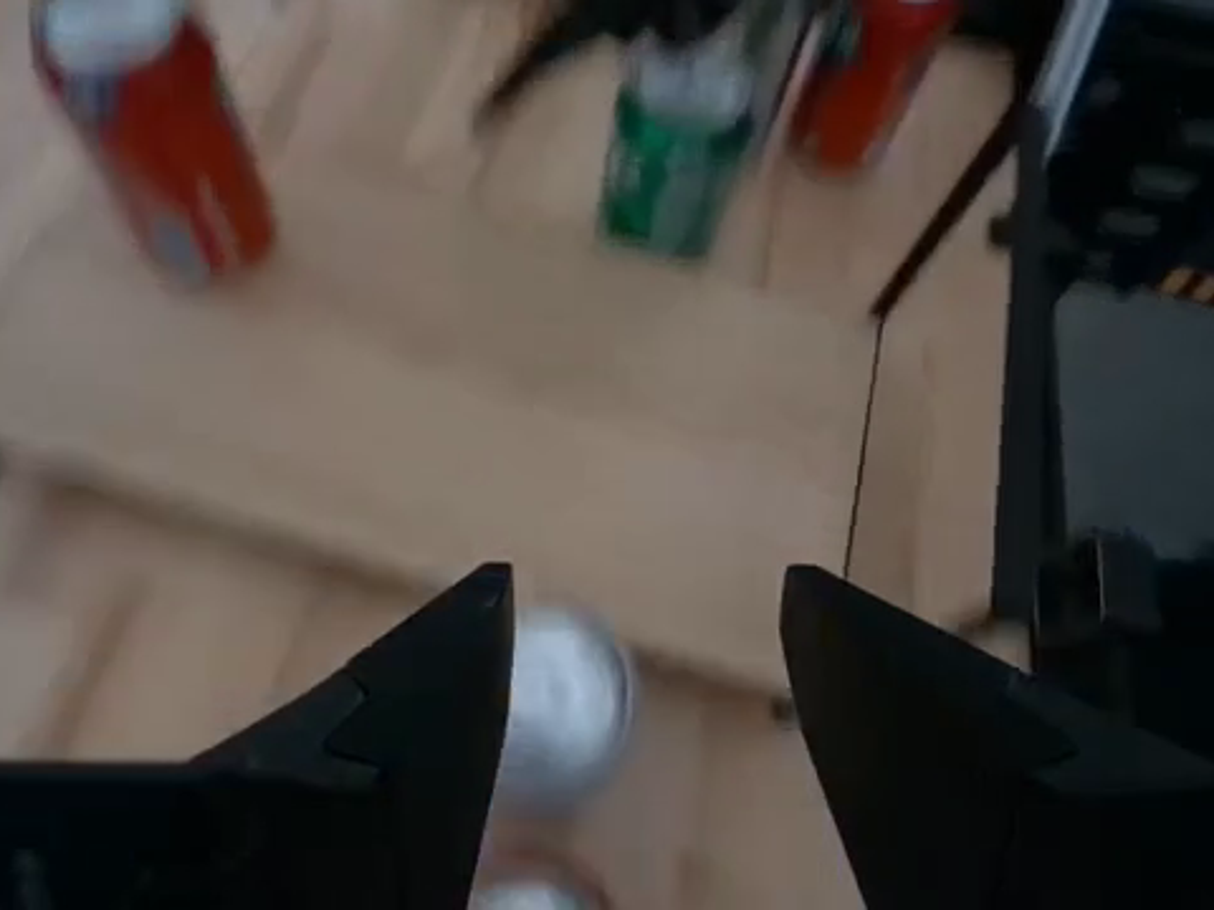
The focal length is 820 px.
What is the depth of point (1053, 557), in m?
0.388
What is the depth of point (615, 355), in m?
0.388
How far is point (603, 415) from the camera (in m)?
0.373
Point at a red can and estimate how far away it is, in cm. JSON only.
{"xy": [127, 64], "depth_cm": 29.5}
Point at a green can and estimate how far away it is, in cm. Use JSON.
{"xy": [684, 122], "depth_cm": 35.3}
